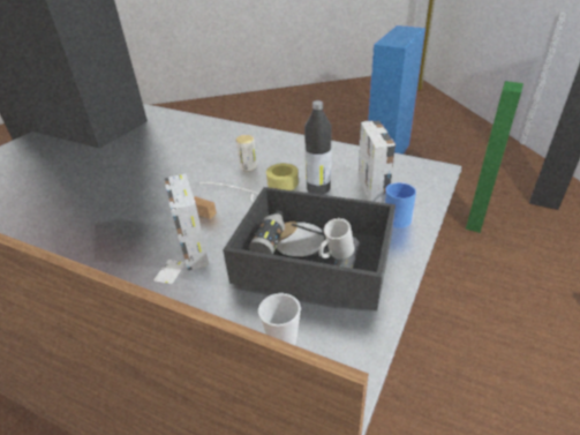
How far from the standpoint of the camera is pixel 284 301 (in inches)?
38.08

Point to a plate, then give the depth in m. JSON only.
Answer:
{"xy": [301, 242], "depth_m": 1.259}

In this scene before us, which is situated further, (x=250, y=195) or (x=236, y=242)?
(x=250, y=195)

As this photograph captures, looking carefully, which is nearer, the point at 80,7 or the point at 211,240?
the point at 211,240

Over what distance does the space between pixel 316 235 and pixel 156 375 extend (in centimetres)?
58.3

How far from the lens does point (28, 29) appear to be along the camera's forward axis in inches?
63.40

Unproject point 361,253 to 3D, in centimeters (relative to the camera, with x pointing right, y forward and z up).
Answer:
(20.7, 121.5, -10.3)

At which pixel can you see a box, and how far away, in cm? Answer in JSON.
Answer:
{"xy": [375, 160], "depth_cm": 131.1}

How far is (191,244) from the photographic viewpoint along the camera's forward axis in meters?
1.152

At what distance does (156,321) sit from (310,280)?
413mm

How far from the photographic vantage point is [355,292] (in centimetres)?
102.8

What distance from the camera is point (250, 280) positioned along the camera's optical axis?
111.8cm

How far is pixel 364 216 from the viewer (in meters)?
1.240

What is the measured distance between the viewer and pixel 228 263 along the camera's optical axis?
1.103m

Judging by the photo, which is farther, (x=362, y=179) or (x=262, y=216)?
(x=362, y=179)

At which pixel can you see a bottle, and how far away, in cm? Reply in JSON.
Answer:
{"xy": [268, 234], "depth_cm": 114.7}

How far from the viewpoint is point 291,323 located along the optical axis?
898 mm

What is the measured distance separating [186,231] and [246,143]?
52.9cm

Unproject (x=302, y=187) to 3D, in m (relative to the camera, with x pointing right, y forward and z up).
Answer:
(0.046, 1.511, 0.106)

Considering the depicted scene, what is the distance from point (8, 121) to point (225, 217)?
4.297 ft
